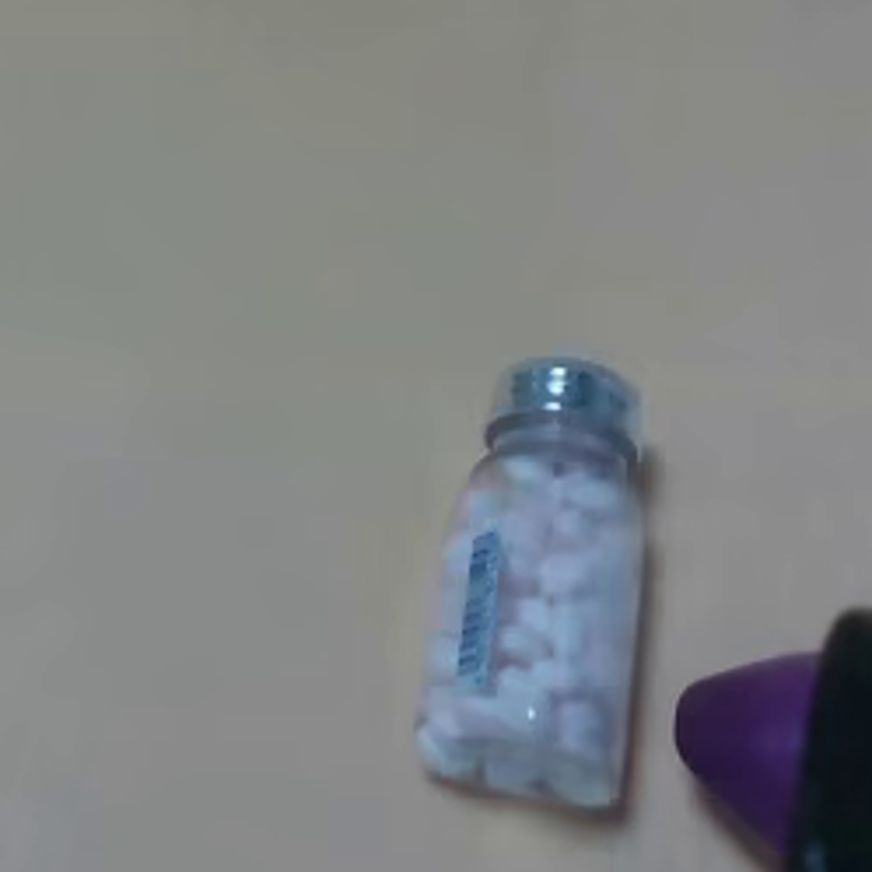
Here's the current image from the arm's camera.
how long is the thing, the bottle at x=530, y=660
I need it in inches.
approx. 3 in
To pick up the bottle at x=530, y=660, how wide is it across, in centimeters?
approx. 4 cm
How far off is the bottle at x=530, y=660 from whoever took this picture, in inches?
approx. 16 in
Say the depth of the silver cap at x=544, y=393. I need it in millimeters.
approx. 420 mm
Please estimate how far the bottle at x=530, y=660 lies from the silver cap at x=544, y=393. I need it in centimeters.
approx. 5 cm
